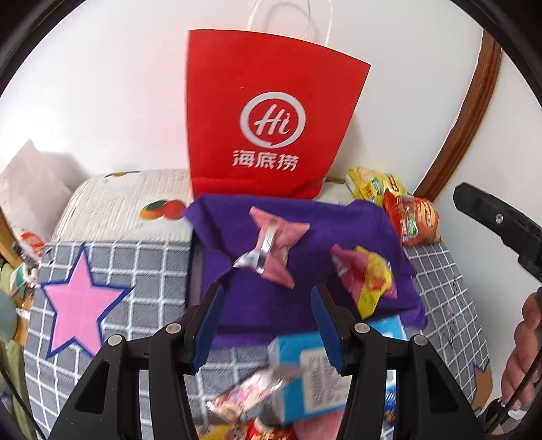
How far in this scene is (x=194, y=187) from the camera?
315 millimetres

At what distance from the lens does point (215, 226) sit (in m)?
0.294

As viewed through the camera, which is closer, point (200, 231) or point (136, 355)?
point (136, 355)

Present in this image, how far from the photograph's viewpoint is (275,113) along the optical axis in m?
0.231

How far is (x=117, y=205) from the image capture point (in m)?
0.301

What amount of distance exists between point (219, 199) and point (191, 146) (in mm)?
91

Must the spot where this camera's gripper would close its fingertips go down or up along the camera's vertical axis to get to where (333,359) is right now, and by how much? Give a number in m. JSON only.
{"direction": "down", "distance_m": 0.017}

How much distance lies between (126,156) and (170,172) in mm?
108

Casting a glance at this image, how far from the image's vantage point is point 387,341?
0.228 ft

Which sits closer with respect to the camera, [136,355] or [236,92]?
[136,355]

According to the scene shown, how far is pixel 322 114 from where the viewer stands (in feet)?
0.779

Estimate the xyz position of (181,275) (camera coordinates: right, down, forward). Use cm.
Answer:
(-11.2, 5.3, 25.3)

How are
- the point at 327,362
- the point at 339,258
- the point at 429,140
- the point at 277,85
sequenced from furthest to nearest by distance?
the point at 429,140 → the point at 339,258 → the point at 277,85 → the point at 327,362

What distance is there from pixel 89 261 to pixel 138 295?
10.7cm

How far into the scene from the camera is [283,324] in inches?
9.10

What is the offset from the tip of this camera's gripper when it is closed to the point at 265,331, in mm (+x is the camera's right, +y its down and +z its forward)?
(-2, 77, 92)

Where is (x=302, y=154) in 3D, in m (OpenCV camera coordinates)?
(0.052, -0.118, 0.289)

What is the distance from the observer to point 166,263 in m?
0.257

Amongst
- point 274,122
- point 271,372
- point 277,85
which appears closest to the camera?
point 271,372

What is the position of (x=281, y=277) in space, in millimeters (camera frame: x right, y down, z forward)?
(18, 52, 255)

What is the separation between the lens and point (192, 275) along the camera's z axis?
246 millimetres

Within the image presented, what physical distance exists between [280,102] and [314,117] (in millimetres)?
52

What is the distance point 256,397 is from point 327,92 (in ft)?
1.120

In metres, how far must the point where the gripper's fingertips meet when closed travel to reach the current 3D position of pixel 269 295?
0.130

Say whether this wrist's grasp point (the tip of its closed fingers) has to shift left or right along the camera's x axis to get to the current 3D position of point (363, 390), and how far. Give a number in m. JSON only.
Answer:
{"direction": "right", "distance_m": 0.029}

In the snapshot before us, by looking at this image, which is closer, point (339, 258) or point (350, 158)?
point (339, 258)

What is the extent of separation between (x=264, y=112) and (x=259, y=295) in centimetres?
23.1
